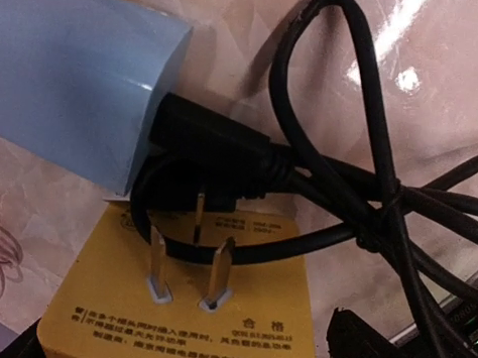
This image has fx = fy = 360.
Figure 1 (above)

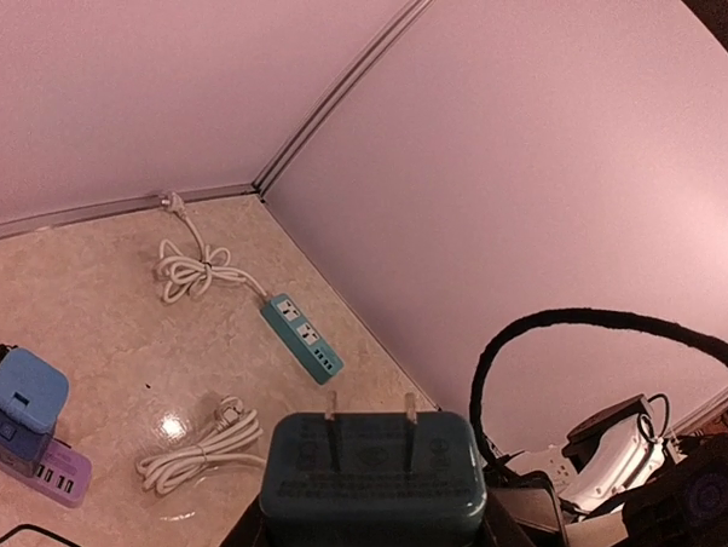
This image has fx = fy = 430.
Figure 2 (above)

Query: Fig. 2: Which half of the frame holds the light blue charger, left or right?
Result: left
